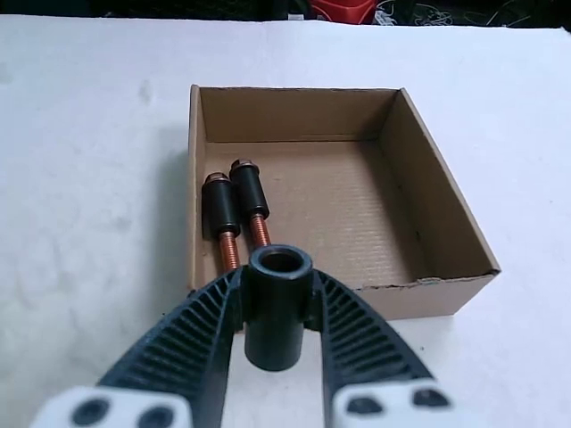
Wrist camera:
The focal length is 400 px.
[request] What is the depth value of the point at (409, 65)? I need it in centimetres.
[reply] 40.0 cm or so.
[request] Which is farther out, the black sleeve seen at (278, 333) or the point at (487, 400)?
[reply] The point at (487, 400) is the farther one.
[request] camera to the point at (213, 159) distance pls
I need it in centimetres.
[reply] 29.3 cm or so.
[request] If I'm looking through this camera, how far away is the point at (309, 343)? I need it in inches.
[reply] It's roughly 8.8 in from the lens.
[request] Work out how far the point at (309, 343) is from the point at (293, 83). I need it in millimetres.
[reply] Close to 235 mm.
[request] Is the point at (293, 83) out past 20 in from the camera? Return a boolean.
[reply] false
